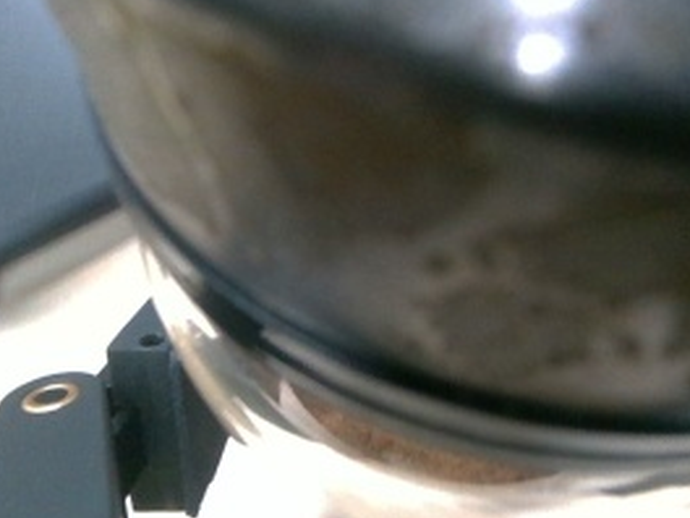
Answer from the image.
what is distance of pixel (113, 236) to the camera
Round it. The camera is 7 in from pixel (113, 236).
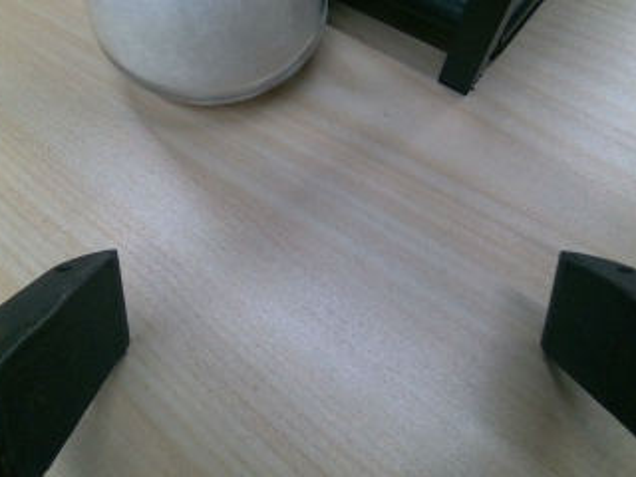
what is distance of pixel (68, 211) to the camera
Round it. The camera is 6 in from pixel (68, 211).
